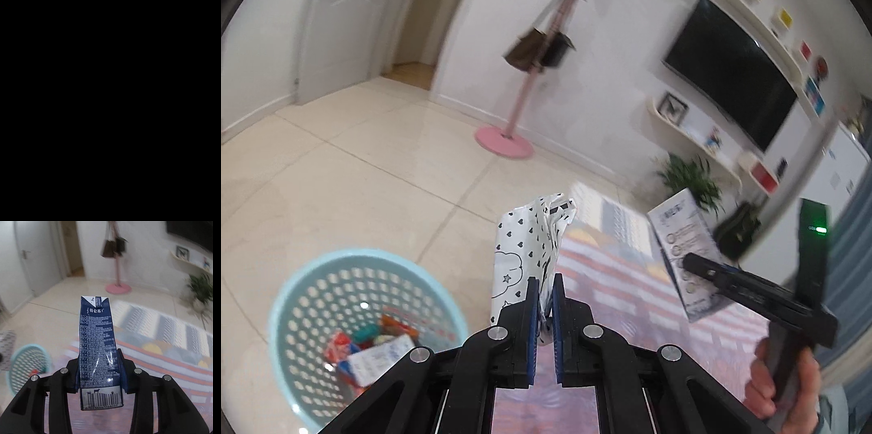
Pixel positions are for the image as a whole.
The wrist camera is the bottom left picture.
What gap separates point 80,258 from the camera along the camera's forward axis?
262.5 cm

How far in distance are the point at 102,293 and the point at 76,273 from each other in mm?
1542

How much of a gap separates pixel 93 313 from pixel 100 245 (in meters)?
1.627

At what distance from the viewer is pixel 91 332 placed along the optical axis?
104mm

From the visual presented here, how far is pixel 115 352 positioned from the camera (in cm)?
9.8

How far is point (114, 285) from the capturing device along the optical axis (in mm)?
1414

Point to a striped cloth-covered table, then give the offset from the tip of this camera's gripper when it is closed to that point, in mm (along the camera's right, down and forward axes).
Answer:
[175, 368], offset (187, 70, 74)

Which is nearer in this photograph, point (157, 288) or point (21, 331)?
point (21, 331)

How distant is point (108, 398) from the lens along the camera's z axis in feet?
0.245

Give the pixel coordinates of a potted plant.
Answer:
(203, 291)

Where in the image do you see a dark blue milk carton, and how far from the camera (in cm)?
(97, 345), 9.8 cm

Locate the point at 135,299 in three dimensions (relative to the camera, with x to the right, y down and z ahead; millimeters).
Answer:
(356, -329, 1153)

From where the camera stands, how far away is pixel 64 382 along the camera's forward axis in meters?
0.066

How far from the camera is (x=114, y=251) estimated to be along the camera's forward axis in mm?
956

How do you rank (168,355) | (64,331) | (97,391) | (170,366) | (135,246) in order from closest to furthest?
(97,391) → (170,366) → (168,355) → (64,331) → (135,246)

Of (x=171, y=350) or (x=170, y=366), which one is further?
(x=171, y=350)

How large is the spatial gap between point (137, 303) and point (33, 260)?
6.269 feet

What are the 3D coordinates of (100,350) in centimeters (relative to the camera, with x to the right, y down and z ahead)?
(-0.6, 2.2, 9.6)

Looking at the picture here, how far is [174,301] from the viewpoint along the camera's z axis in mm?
1127

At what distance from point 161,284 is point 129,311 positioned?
1.263 meters
